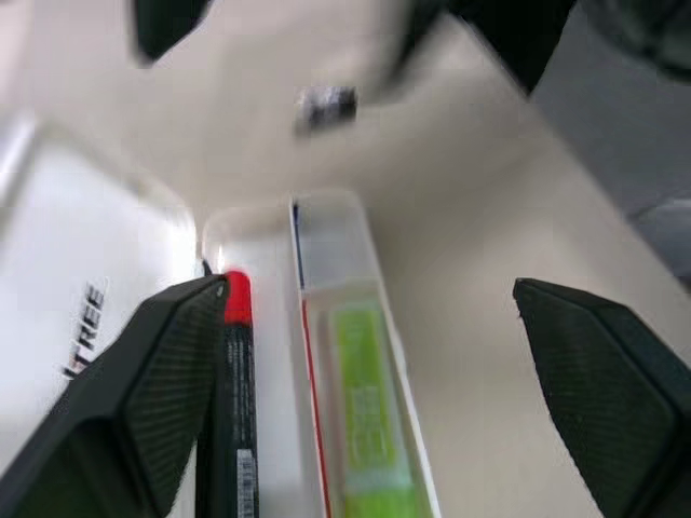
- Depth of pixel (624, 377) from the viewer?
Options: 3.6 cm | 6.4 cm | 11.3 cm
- 6.4 cm
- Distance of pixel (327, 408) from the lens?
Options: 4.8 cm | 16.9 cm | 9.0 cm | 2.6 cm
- 16.9 cm
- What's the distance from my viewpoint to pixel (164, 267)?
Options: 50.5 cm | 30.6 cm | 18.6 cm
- 18.6 cm
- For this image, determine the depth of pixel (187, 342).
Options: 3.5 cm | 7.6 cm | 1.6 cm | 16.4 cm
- 7.6 cm
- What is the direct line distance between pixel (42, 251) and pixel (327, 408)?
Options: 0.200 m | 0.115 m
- 0.115 m
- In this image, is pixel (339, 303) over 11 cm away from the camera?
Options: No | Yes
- Yes
